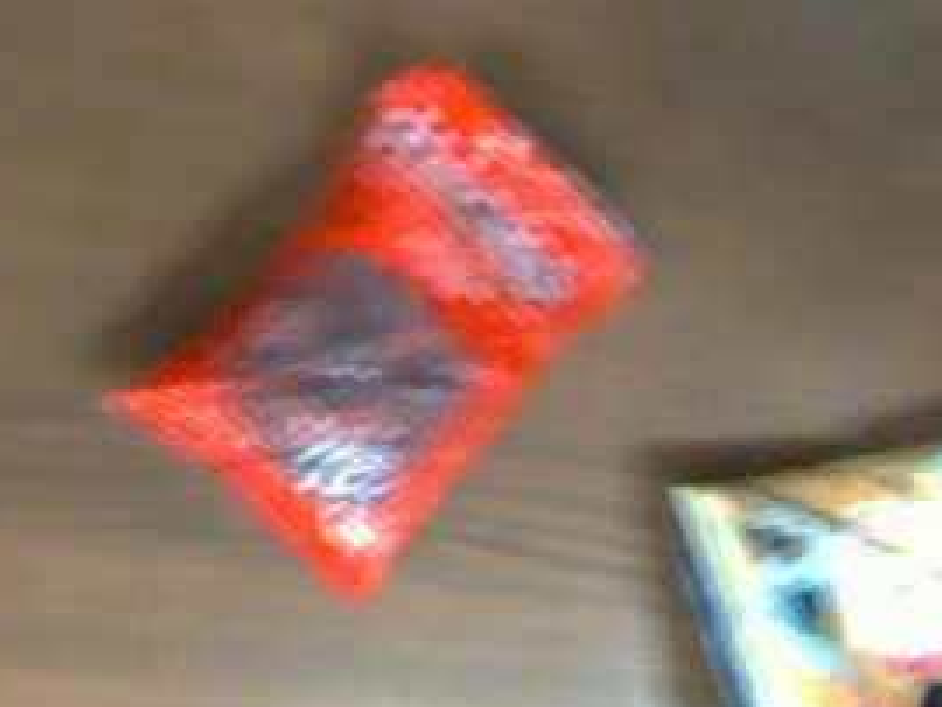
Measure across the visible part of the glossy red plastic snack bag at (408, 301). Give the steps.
True span ≈ 16.2 cm
Endpoints: (244, 496), (539, 148)
Span in the image = sqrt((539 - 244)^2 + (496 - 148)^2) = 456 px
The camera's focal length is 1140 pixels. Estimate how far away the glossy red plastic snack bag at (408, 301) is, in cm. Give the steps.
Depth = focal length * true span / span in the image = 1140 * 16.2 / 456 = 40.5 cm
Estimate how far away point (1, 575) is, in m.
0.391
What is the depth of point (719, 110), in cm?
46.0
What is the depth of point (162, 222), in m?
0.402
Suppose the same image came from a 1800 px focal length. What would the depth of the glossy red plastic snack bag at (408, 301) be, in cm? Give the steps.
Depth = focal length * true span / span in the image = 1800 * 16.2 / 456 = 63.9 cm
